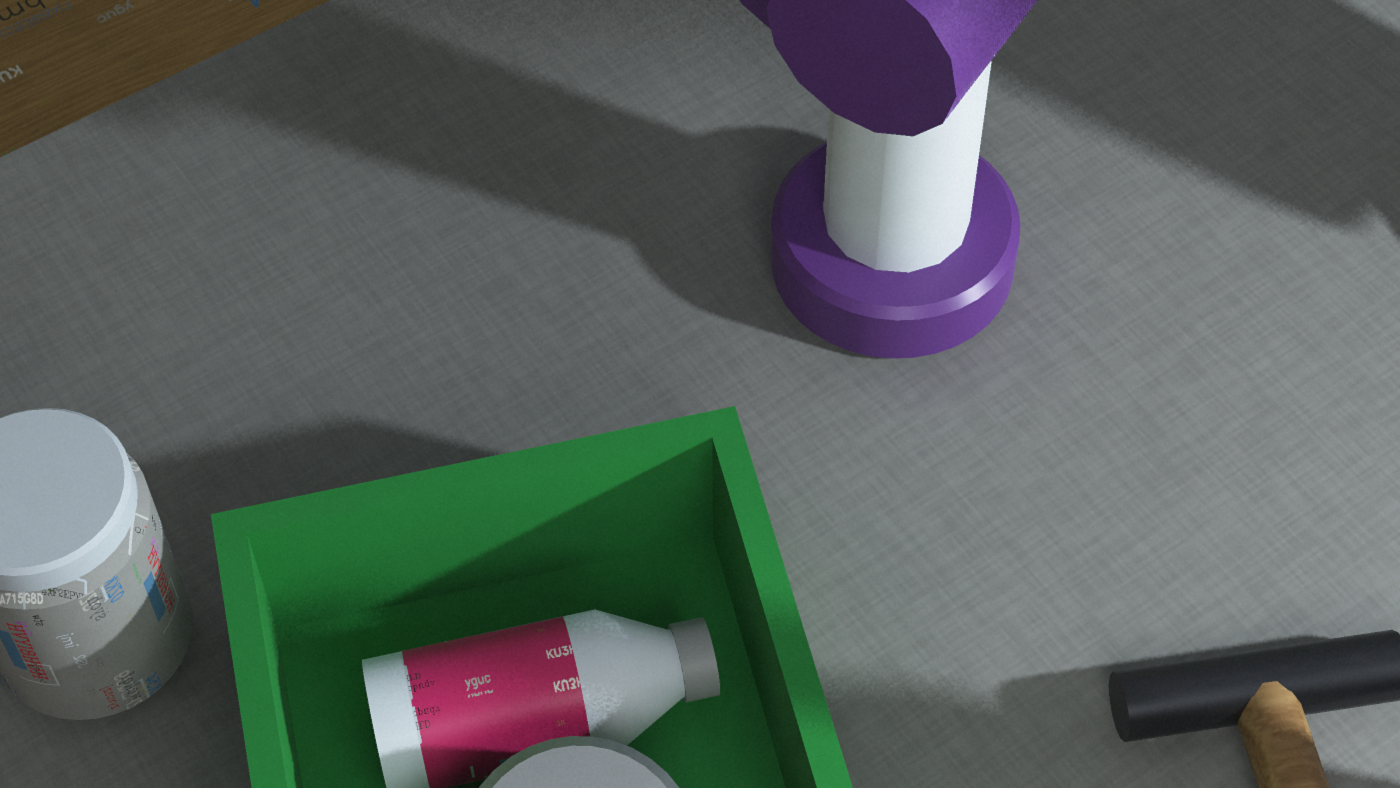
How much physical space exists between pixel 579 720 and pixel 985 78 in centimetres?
29.2

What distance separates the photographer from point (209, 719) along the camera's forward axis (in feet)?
2.986

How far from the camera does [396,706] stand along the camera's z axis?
851 millimetres

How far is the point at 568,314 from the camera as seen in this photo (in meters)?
1.020

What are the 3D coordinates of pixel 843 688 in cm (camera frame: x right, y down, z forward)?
(5.6, 11.4, 91.6)

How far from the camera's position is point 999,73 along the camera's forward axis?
109.8cm

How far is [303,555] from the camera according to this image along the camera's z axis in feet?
2.921

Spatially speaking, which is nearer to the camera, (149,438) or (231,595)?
(231,595)

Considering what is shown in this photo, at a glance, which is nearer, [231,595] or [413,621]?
[231,595]

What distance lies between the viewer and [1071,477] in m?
0.970

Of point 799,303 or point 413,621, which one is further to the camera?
point 799,303

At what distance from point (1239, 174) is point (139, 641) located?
0.522 metres

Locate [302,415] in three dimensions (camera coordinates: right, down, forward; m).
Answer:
(-0.166, 0.009, 0.991)

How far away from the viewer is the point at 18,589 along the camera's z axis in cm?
82.9

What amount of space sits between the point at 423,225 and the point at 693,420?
21.1 centimetres

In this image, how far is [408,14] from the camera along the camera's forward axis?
44.20 inches

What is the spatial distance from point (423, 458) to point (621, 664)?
16.0cm

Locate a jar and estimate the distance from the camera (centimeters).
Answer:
(83, 571), 83.2 centimeters
